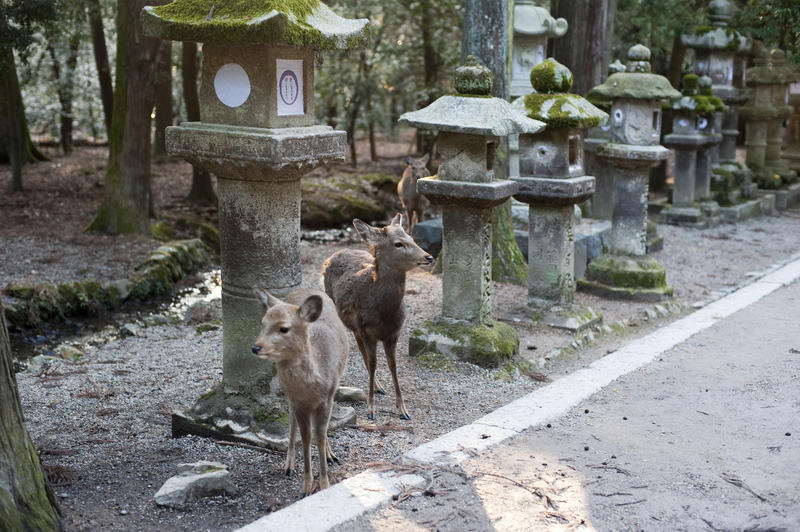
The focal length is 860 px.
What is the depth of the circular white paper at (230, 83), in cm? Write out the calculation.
Edges: (232, 63), (232, 108)
Real span ≈ 29.0 cm
Span in the image = 108 − 63 = 45 px
Distance from the camera = focal length × real span ÷ span in the image = 860 × 29.0 ÷ 45 = 554.2 cm
